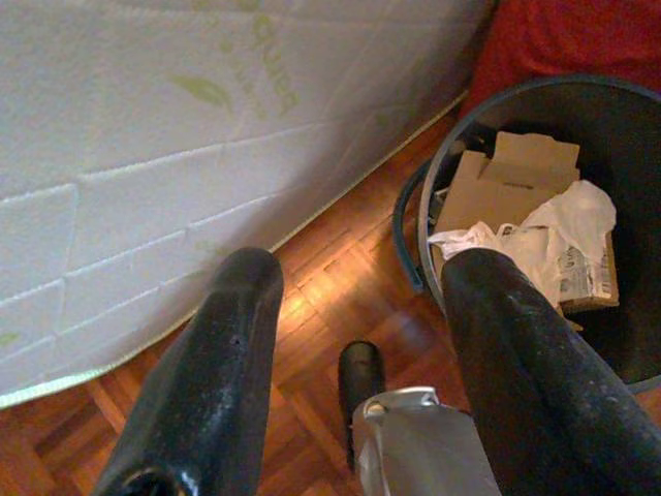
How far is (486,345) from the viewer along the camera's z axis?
77 mm

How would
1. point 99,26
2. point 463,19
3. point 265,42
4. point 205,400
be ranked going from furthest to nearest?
point 463,19, point 265,42, point 99,26, point 205,400

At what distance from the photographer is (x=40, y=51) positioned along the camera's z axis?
16.4 centimetres

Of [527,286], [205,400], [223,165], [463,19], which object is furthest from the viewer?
[463,19]

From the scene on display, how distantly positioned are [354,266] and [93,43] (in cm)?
51.2

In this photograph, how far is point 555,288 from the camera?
48.0cm

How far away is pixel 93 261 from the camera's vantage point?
318 millimetres

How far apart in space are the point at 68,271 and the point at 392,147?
1.530 ft

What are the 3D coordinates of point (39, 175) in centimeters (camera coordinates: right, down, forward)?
(-15.1, -3.9, 21.4)

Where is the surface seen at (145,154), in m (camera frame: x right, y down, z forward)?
(-0.115, -0.059, 0.256)

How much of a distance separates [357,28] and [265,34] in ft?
0.294

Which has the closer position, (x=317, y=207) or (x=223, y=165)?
(x=223, y=165)

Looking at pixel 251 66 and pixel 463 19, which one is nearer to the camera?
pixel 251 66

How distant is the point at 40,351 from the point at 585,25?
1.824ft

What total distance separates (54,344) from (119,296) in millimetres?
75

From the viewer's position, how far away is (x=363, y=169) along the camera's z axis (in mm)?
622

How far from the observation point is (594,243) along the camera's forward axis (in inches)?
18.13

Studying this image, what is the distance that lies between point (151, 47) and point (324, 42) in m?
0.131

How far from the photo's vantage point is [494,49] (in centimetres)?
43.2

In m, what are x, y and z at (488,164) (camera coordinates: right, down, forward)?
(0.174, -0.095, 0.464)

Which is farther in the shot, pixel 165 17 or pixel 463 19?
pixel 463 19

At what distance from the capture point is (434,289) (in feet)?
1.227

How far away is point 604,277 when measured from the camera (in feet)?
1.493
